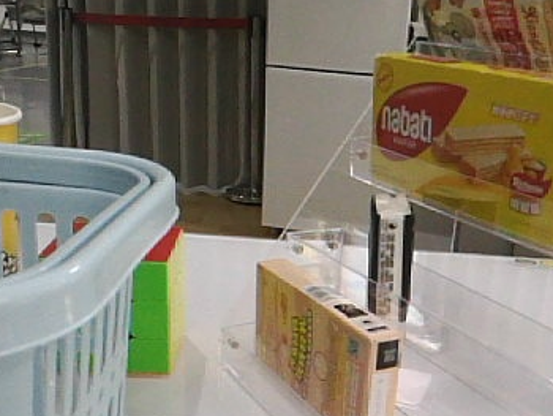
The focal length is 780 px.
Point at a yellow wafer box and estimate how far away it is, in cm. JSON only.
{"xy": [512, 149], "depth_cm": 45.6}
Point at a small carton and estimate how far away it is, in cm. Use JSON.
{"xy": [334, 351], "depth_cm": 48.9}
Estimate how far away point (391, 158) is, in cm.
56.0
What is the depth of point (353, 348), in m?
0.468
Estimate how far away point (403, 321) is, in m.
0.496
